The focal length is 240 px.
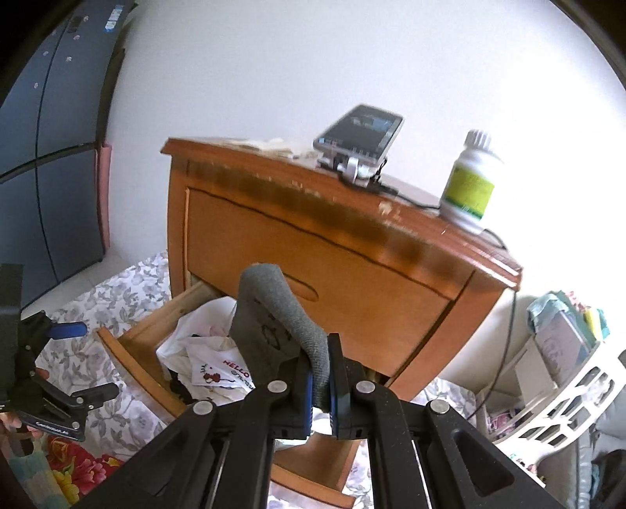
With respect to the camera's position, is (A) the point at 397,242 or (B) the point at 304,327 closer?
(B) the point at 304,327

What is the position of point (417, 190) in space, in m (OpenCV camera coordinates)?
(0.215, -0.184, 0.460)

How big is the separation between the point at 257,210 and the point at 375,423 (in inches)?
10.38

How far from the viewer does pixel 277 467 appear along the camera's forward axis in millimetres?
177

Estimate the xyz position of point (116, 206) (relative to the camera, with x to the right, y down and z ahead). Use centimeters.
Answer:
(-127.4, -44.0, 108.2)

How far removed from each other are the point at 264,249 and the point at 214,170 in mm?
125

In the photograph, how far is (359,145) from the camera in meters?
0.230

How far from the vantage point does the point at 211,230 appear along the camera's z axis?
0.319 metres

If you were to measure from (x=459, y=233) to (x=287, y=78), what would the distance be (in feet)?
2.099

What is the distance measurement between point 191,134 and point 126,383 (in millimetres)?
824

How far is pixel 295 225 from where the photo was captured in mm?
264

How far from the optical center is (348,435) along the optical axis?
6.4 centimetres

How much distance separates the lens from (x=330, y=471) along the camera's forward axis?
9.63 inches

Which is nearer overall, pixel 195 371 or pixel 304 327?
pixel 304 327

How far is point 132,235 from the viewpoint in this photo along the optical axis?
1103mm

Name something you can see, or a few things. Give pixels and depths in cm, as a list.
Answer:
- green label [469, 183]: 18.1 cm
- small stand [358, 135]: 24.2 cm
- grey knitted garment [282, 325]: 11.1 cm
- wooden nightstand [243, 188]: 26.5 cm

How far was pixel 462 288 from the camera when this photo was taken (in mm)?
220

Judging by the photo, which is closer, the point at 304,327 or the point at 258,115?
the point at 304,327
